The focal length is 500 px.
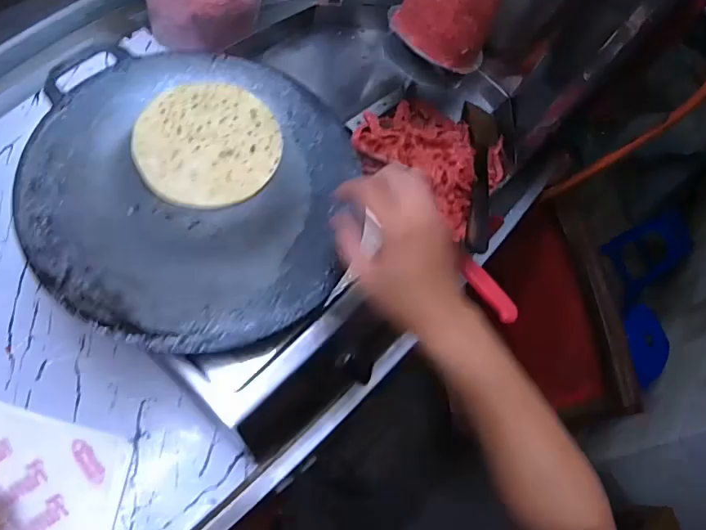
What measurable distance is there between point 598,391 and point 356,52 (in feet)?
2.434

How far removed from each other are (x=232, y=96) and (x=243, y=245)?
0.178m

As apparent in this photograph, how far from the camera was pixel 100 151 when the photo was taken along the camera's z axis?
1.472 ft

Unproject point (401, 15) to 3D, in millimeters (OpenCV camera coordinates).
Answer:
(78, -321, 593)

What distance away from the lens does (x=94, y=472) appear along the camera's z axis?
0.449m

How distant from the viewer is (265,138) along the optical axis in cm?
50.4

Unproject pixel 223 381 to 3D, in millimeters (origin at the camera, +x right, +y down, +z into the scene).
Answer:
(-114, 103, 427)

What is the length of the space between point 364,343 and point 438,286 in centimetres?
15.6

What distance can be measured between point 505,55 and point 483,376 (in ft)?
1.872

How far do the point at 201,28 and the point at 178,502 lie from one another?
24.87 inches

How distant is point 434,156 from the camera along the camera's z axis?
63.8cm

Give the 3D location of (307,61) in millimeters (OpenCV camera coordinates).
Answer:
(-59, -328, 761)

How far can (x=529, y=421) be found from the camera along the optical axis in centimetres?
37.1

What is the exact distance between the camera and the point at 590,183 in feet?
7.456

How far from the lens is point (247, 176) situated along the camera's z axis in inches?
18.98

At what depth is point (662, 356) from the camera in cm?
167.5

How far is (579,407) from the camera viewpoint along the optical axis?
0.855 m

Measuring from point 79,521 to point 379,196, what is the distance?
0.449 meters
